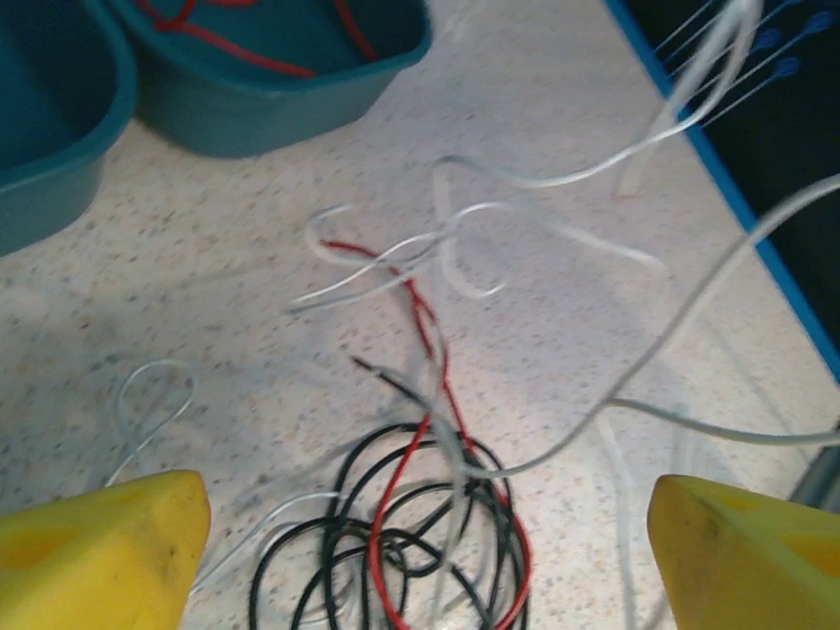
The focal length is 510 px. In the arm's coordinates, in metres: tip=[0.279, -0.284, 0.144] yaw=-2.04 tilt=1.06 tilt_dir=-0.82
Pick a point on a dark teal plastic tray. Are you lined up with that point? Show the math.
Dark teal plastic tray: at (68, 75)
Going straight down, the gripper lands at: (249, 540)
Offset right in the picture ~ -0.104 m
Offset up in the picture ~ 0.160 m
Picture right, in the arm's axes = (cos(yaw), sin(yaw)) = (cos(-2.04), sin(-2.04)) = (-0.452, -0.892)
Picture up, in the arm's axes = (-sin(yaw), cos(yaw)) = (0.892, -0.452)
Move = offset right * picture right + offset up * picture up = -0.104 * (-0.452, -0.892) + 0.160 * (0.892, -0.452) = (0.190, 0.020) m
New position = tip + move = (0.279, -0.284) + (0.190, 0.020) = (0.469, -0.264) m
Distance to move = sqrt(0.190**2 + 0.020**2) = 0.191 m
Lined up (within 0.02 m)? 0.191 >= 0.02, so no
